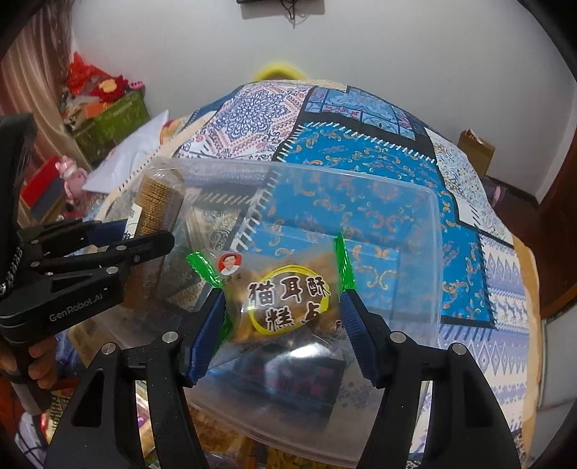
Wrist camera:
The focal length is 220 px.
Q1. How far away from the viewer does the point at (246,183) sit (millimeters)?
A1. roughly 256 millimeters

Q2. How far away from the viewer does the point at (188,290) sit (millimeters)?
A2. roughly 188 millimeters

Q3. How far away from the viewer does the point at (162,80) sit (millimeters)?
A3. roughly 1030 millimeters

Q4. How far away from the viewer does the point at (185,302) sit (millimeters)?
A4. roughly 181 millimeters

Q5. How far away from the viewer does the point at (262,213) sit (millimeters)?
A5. roughly 226 millimeters

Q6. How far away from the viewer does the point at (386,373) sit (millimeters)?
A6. roughly 59 millimeters

